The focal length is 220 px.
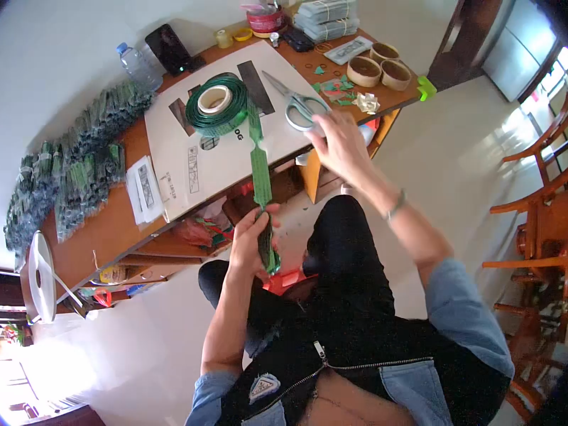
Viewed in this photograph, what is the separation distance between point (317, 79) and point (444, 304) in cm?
50.4

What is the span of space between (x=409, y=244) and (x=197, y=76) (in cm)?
62.1

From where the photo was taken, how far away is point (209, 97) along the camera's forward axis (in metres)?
0.435

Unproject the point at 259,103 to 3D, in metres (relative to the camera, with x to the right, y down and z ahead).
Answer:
(-0.050, -0.238, 0.427)

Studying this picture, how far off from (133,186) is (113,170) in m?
0.087

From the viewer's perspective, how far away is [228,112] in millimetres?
396

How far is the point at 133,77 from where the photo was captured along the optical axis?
1.378 feet

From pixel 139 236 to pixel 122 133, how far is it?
313 millimetres

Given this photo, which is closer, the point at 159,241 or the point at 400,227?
the point at 400,227

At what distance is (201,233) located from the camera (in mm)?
850

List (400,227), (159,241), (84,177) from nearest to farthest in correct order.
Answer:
(400,227) → (84,177) → (159,241)

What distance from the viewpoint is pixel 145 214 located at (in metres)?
0.400

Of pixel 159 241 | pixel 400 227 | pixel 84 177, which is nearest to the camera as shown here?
pixel 400 227

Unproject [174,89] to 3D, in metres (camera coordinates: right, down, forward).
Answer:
(-0.296, -0.337, 0.469)

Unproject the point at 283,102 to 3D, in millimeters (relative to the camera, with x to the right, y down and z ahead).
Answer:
(2, -230, 412)

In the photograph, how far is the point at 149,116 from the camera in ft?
1.504

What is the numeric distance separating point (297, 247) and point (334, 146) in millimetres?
848

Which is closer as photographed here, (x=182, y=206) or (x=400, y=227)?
(x=400, y=227)

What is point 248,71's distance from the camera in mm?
454

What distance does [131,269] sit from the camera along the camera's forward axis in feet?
2.369

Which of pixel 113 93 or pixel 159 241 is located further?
pixel 159 241

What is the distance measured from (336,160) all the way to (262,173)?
140mm

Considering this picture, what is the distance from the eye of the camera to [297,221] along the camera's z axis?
3.685 feet
